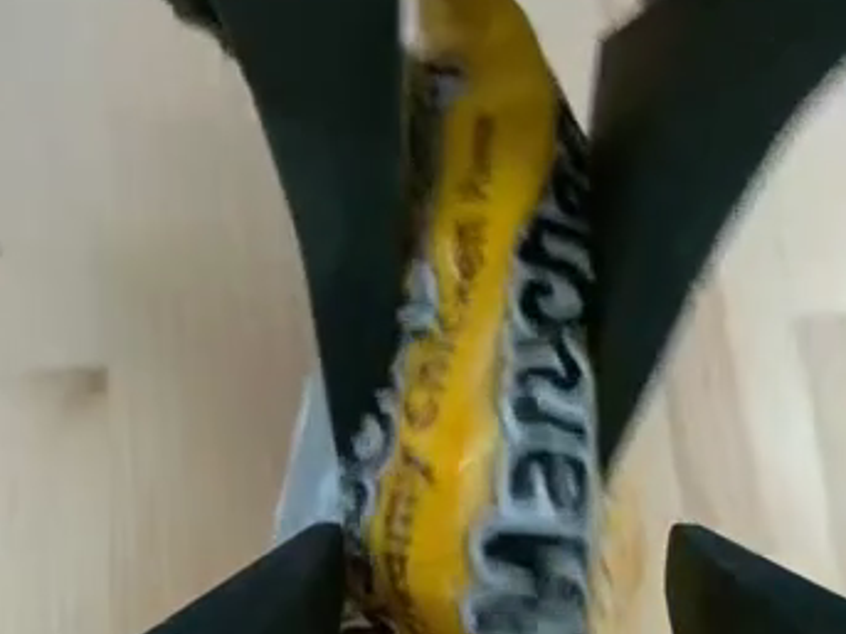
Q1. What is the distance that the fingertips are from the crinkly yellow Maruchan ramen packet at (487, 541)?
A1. The crinkly yellow Maruchan ramen packet at (487, 541) is 0.014 meters away.

